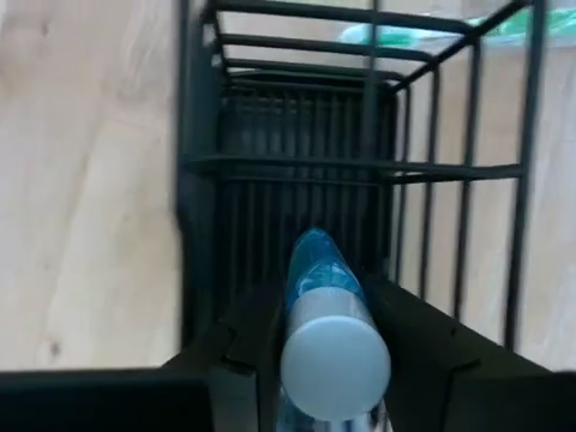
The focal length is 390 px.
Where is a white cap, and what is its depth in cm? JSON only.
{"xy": [335, 360], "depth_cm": 7.4}
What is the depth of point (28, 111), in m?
0.16
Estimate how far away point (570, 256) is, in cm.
19.4
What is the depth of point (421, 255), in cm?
17.8
